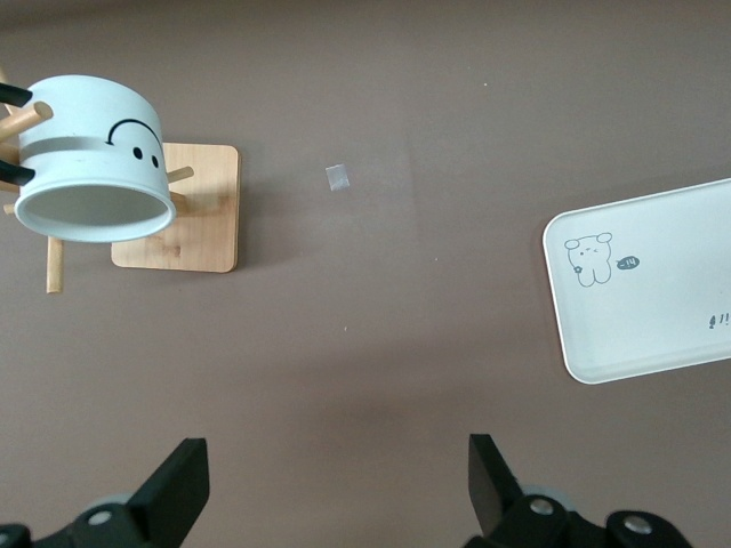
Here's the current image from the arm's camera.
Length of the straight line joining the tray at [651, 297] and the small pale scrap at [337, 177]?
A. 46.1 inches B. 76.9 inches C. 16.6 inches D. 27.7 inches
C. 16.6 inches
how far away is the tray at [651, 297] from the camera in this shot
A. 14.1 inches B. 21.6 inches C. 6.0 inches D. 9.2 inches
B. 21.6 inches
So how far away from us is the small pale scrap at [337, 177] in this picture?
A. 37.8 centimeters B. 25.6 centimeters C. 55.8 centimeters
C. 55.8 centimeters
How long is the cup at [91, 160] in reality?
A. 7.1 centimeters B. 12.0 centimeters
B. 12.0 centimeters
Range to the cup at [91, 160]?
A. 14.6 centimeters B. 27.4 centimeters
B. 27.4 centimeters
